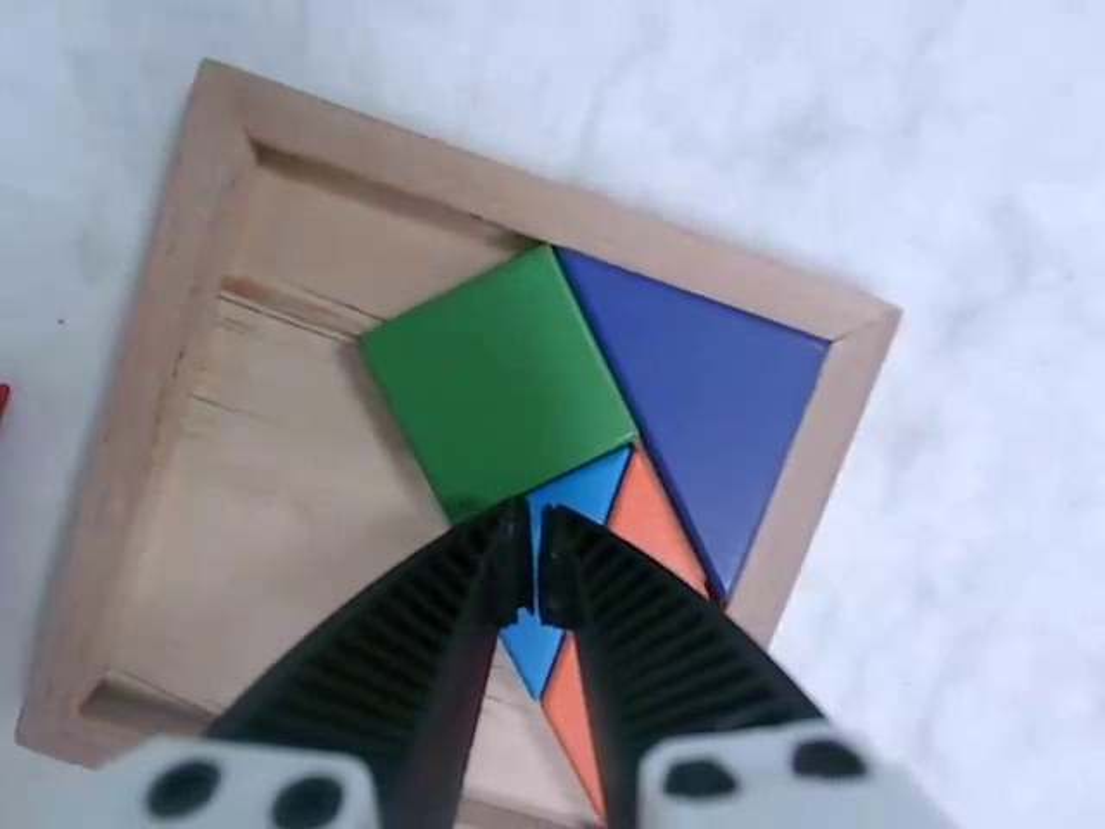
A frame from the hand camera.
gripper opening for the green square = 34 mm
the square wooden tray @ <254, 487> ↔ the light blue triangle @ <589, 491> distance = 58 mm
